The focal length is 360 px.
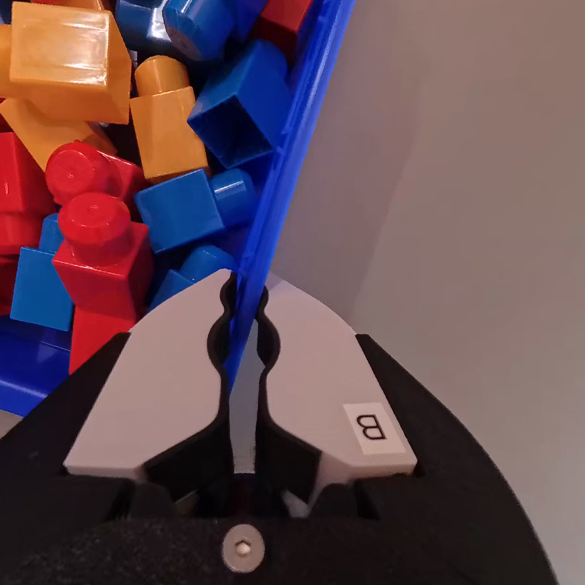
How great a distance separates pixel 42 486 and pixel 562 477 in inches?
11.09

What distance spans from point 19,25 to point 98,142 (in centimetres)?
4.9

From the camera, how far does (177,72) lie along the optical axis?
16.7 centimetres

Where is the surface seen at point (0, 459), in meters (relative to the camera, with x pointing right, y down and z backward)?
(-0.052, 0.030, -0.058)

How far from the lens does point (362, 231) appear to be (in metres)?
0.22

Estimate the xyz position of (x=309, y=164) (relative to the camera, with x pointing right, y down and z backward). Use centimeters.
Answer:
(0.8, -7.3, -21.0)

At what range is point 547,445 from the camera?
234mm

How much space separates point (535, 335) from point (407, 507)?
0.21m

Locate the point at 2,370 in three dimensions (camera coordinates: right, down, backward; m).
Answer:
(-0.144, 0.039, -0.163)

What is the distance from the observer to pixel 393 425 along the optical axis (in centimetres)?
7.5

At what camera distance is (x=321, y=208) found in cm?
21.2

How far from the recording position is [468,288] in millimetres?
223

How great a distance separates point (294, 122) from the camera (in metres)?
0.13

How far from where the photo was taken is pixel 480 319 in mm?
225

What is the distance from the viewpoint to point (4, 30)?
5.28 inches
